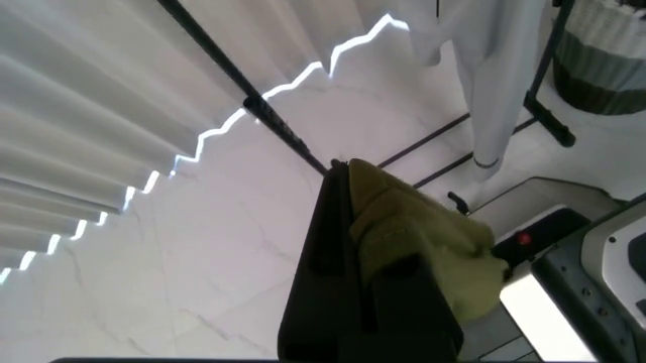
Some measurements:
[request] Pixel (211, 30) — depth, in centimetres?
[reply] 122.8 cm
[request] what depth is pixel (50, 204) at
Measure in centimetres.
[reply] 149.4 cm
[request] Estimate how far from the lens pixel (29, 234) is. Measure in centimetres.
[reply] 165.0 cm
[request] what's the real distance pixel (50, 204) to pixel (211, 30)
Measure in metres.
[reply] 1.100 m
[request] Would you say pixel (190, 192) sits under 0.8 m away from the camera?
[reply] no
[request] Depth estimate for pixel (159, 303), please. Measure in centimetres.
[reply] 144.3 cm
